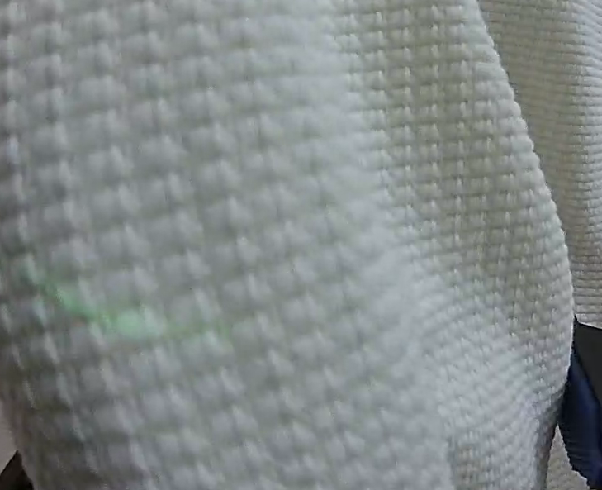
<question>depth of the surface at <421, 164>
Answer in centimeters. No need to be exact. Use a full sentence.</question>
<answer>The depth at the surface at <421, 164> is 8 cm.</answer>
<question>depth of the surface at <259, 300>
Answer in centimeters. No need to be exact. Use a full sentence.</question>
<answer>The depth at the surface at <259, 300> is 6 cm.</answer>
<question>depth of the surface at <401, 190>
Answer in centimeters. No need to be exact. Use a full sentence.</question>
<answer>The depth at the surface at <401, 190> is 8 cm.</answer>
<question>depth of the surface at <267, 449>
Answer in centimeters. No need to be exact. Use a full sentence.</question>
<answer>The depth at the surface at <267, 449> is 5 cm.</answer>
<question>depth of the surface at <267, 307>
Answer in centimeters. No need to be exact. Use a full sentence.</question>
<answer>The depth at the surface at <267, 307> is 6 cm.</answer>
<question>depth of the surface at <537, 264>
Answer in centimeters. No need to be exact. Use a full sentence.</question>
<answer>The depth at the surface at <537, 264> is 8 cm.</answer>
